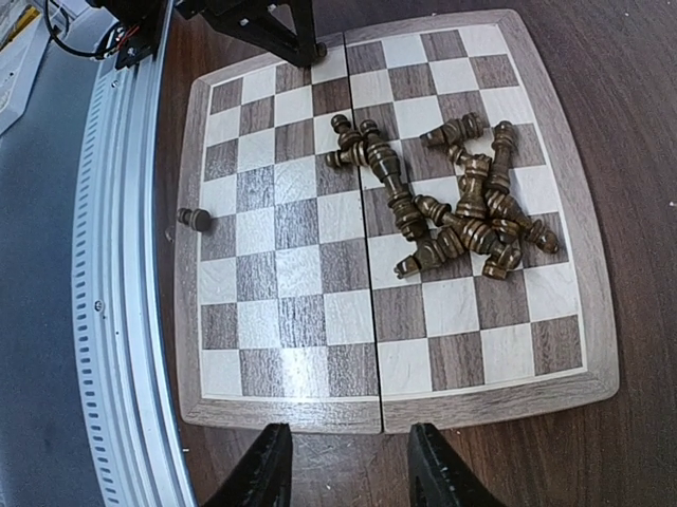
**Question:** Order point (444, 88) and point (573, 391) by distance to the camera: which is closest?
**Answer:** point (573, 391)

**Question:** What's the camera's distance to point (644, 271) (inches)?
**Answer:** 7.2

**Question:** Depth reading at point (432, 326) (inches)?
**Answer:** 7.5

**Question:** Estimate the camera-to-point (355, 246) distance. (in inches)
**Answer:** 8.3

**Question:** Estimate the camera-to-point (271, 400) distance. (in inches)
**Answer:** 8.1

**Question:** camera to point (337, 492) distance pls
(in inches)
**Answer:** 8.1

